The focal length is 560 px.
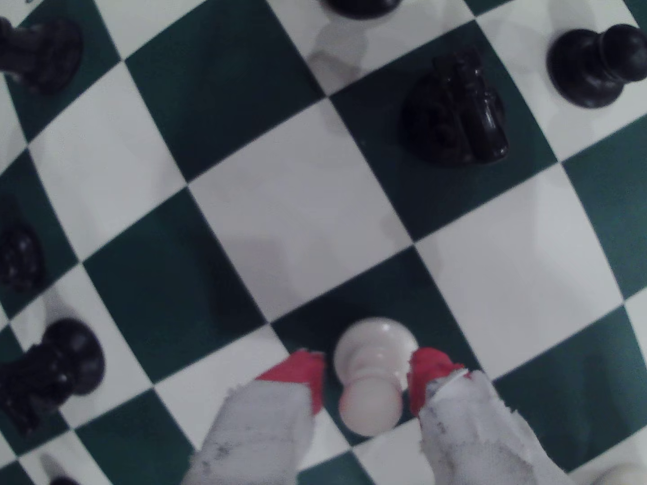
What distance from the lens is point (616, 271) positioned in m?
0.110

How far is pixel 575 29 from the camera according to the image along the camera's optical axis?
3.88 inches

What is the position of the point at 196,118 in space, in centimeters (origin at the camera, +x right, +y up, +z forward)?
(-2.8, 2.7, 11.7)

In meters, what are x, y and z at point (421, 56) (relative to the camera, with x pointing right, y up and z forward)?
(0.020, 0.039, 0.109)

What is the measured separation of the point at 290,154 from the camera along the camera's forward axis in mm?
116

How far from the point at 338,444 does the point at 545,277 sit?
62mm

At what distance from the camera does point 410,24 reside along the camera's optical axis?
0.108 metres

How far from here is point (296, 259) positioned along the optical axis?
119 mm

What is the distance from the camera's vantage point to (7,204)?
0.419ft

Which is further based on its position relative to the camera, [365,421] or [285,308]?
[285,308]

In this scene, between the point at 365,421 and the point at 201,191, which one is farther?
the point at 201,191

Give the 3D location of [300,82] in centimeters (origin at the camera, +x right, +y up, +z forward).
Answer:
(-0.5, 3.4, 11.3)

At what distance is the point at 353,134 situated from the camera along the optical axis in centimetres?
11.3

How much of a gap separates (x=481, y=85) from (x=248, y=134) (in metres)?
0.057

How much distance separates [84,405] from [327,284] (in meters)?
0.078

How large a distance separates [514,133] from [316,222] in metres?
0.046

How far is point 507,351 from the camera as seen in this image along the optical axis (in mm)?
116

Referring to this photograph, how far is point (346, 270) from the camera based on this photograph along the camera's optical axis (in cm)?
11.8

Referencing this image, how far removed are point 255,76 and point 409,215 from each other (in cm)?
4.4

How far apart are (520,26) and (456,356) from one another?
7.4cm

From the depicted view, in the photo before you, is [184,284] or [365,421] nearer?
[365,421]
